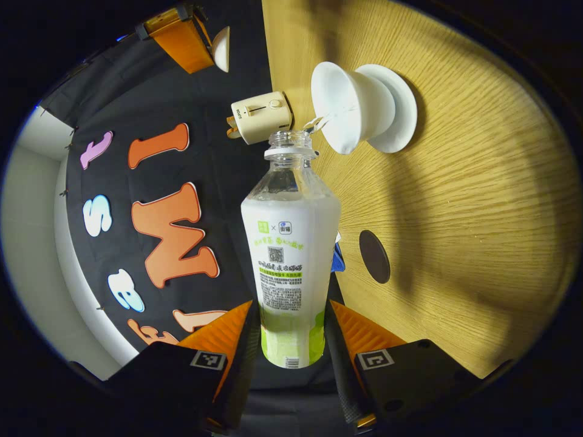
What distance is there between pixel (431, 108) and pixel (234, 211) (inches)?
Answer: Around 23.6 inches.
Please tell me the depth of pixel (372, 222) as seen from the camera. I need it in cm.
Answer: Around 25.6 centimetres.
